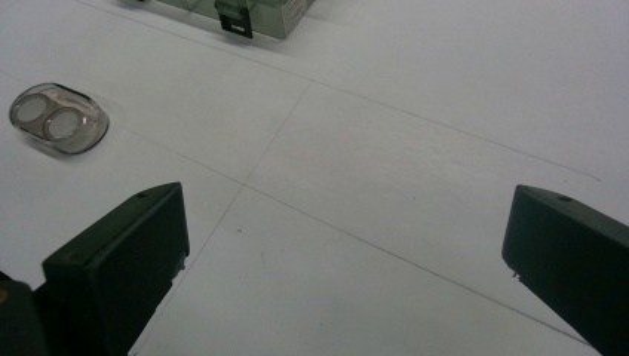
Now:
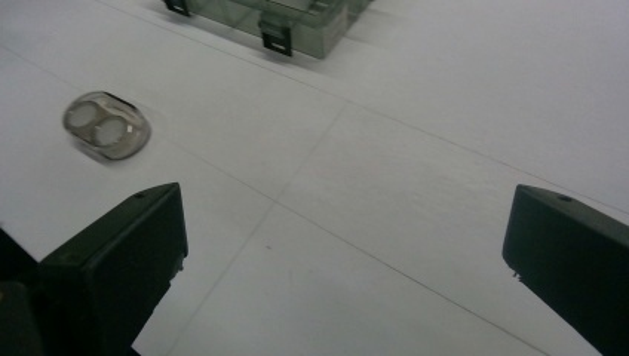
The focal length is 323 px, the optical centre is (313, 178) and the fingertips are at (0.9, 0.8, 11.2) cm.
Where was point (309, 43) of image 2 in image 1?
[269, 23]
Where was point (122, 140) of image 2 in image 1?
[78, 133]
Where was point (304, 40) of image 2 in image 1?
[264, 21]
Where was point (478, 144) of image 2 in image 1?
[444, 117]
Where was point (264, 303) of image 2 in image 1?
[238, 285]
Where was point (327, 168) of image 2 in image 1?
[293, 148]
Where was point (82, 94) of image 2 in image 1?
[29, 86]
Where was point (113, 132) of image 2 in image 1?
[67, 125]
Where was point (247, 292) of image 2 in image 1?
[220, 277]
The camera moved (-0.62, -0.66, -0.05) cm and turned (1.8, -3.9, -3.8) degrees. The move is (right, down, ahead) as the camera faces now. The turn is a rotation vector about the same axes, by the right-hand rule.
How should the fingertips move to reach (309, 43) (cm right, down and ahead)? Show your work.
Match in image 1: (269, 23)
Lens distortion: small
Corrected for the turn = (269, 23) rotated by (-1.8, 3.9, 3.8) degrees = (301, 34)
Shift in y = 34 − 43 = -9 px, too small to triangulate
Depth by eye ≈ 24.7 cm
Right of the camera = (x − centre x) × depth ÷ focal length = (309 − 313) × 24.7 ÷ 323 = -0.3 cm
Down from the camera = (y − centre y) × depth ÷ focal length = (43 − 178) × 24.7 ÷ 323 = -10.3 cm
Offset = (right, down, depth) − fingertips = (-0.3, -10.3, 24.7) − (0.9, 0.8, 11.2) = (-1.2, -11.1, 13.5) cm
Between the fingers? no
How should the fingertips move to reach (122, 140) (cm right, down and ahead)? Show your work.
Match in image 1: (78, 133)
Lens distortion: small
Corrected for the turn = (78, 133) rotated by (-1.8, 3.9, 3.8) degrees = (114, 131)
Shift in y = 131 − 140 = -9 px, too small to triangulate
Depth by eye ≈ 21.8 cm
Right of the camera = (x − centre x) × depth ÷ focal length = (122 − 313) × 21.8 ÷ 323 = -12.9 cm
Down from the camera = (y − centre y) × depth ÷ focal length = (140 − 178) × 21.8 ÷ 323 = -2.6 cm
Offset = (right, down, depth) − fingertips = (-12.9, -2.6, 21.8) − (0.9, 0.8, 11.2) = (-13.8, -3.4, 10.6) cm
Between the fingers? no
